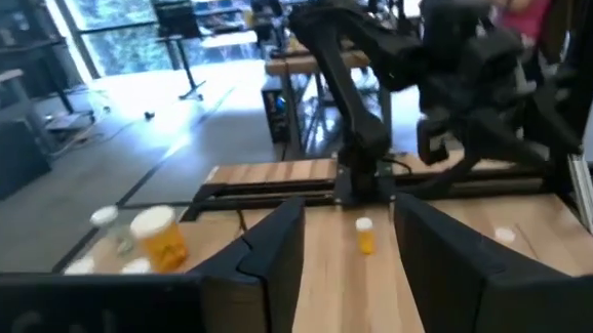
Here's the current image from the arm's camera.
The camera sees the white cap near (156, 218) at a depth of 37 cm.
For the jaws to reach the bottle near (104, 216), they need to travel 27 cm left, 15 cm down and 24 cm forward.
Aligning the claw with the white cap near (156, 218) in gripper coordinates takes 19 cm left and 14 cm down.
